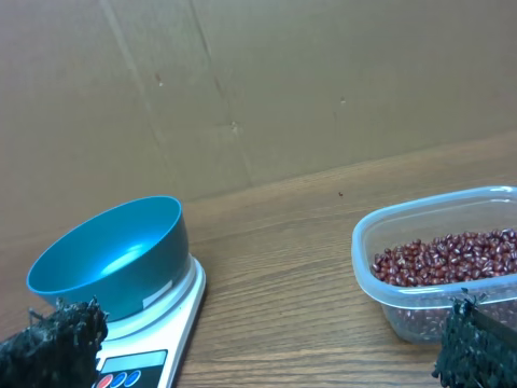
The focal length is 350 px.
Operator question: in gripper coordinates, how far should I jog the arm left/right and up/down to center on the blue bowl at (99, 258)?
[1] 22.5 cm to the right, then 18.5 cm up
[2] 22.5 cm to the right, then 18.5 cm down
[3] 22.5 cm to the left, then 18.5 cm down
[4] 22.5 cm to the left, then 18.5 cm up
[3]

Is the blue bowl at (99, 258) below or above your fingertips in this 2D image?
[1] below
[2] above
[2]

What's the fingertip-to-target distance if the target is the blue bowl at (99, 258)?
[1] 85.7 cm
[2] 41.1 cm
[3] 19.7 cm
[2]

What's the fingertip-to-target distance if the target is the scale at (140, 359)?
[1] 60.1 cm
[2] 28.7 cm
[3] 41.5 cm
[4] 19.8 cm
[2]

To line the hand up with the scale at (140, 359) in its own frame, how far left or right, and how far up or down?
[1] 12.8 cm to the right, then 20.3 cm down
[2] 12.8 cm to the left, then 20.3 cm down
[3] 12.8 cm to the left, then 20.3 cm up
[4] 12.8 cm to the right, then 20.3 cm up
[2]

